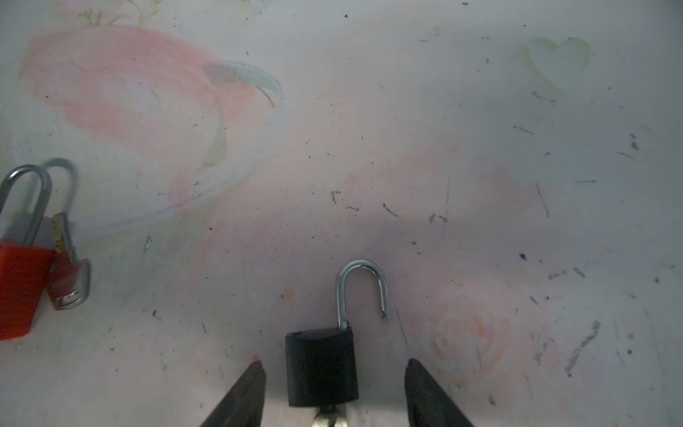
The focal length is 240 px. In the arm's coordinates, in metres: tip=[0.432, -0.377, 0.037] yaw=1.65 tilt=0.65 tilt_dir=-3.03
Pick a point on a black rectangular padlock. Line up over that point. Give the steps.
Black rectangular padlock: pixel (320, 370)
Spot straight below the gripper: (330, 361)
Gap right in the picture ≈ -0.004 m
Gap up in the picture ≈ -0.004 m
Picture right, in the arm's axes = (cos(yaw), sin(yaw)) = (cos(1.65), sin(1.65)) = (-0.079, 0.997)
Picture up, in the arm's axes = (-sin(yaw), cos(yaw)) = (-0.997, -0.079)
Move = gap right × picture right + gap up × picture up = -0.004 × (-0.079, 0.997) + (-0.004) × (-0.997, -0.079) = (0.004, -0.004) m
Target = tip + move = (0.432, -0.377) + (0.004, -0.004) = (0.436, -0.381) m
Distance to move = √(0.004² + (-0.004)²) = 0.006 m
Lined up already (within 0.02 m)? 0.006 < 0.02, so yes
